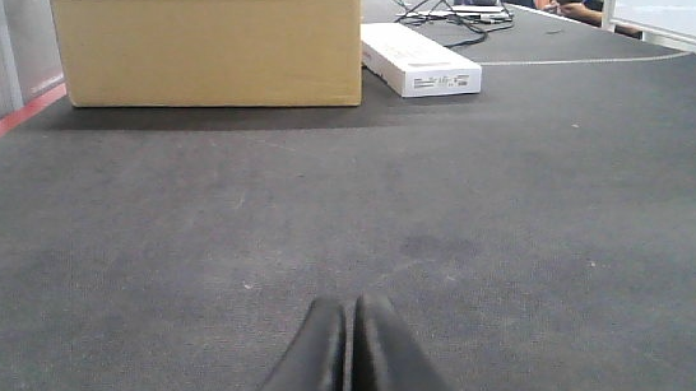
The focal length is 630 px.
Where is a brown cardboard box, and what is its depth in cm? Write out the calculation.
Position in the image: (184, 23)
Opposite edges: (56, 23), (358, 23)
Span in the image = 358 − 56 = 302 px
True span ≈ 43.5 cm
Distance = focal length × true span / span in the image = 630 × 43.5 / 302 = 90.7 cm
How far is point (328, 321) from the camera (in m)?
0.103
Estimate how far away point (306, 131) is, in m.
0.867
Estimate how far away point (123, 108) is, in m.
0.981
